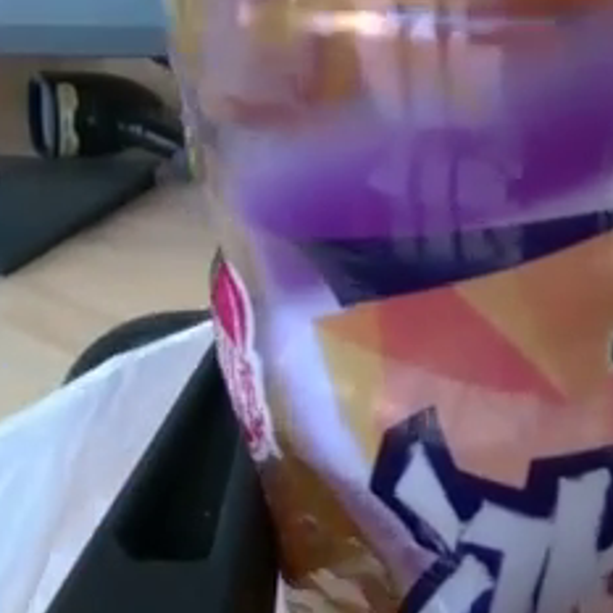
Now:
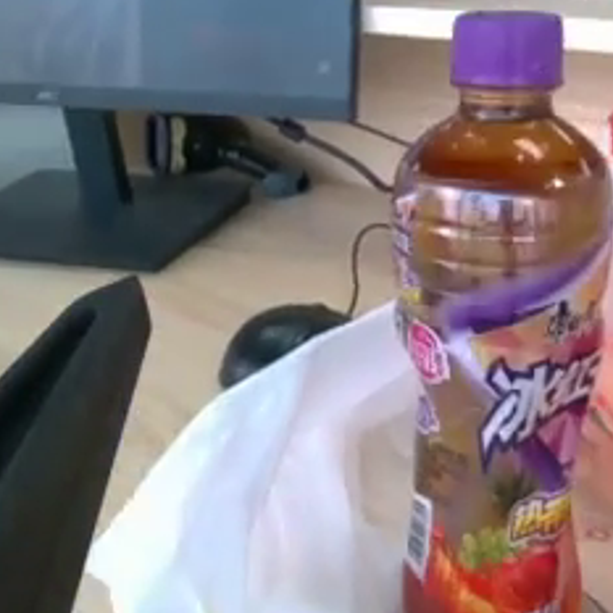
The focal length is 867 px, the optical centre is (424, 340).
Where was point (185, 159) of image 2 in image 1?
[78, 136]
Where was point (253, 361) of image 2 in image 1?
hidden
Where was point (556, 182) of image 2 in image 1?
out of view
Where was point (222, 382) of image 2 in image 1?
hidden
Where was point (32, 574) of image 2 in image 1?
on the gripper
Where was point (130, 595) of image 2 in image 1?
out of view
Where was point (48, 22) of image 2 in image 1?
out of view
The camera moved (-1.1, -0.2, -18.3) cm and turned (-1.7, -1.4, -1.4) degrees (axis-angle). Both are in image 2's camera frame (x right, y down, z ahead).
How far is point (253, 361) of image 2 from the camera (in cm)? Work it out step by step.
Same point in image 1: hidden, so can't triangulate
Estimated depth: about 49.4 cm
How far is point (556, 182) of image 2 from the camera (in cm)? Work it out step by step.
Same point in image 1: out of view, so can't triangulate
Estimated depth: about 22.5 cm
